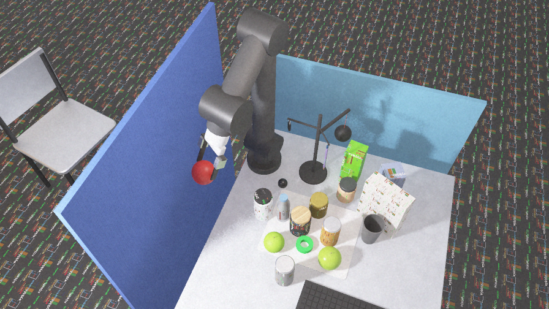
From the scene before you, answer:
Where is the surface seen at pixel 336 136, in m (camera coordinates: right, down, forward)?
(0.251, -0.073, 1.751)

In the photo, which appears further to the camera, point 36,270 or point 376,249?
point 36,270

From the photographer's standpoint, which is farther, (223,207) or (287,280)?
(223,207)

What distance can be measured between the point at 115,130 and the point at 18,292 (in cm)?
179.4

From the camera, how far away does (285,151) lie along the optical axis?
6.114 feet

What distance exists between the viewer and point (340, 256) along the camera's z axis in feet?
4.933

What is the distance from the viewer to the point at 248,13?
4.205ft

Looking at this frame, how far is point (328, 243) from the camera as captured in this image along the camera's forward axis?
156.3 centimetres

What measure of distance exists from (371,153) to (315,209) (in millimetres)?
600

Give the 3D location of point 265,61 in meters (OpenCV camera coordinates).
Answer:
(-0.030, -0.290, 1.353)

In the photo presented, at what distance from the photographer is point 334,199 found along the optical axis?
67.65 inches

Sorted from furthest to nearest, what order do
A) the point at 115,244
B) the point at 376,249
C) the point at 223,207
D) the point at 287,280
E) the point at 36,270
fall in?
1. the point at 36,270
2. the point at 223,207
3. the point at 376,249
4. the point at 287,280
5. the point at 115,244

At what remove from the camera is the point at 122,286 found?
1.422 m

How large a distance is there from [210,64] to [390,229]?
0.907m

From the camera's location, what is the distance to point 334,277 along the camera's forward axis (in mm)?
1526

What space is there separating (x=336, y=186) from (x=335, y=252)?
0.331 meters

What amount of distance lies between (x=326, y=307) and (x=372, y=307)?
0.153 metres

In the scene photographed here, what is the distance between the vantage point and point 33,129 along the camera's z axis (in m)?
2.525

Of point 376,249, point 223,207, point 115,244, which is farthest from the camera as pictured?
point 223,207

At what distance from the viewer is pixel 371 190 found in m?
1.518

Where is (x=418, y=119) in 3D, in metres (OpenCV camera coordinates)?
(0.602, -0.147, 1.811)

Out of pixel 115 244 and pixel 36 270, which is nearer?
pixel 115 244

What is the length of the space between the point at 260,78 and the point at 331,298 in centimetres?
77.6
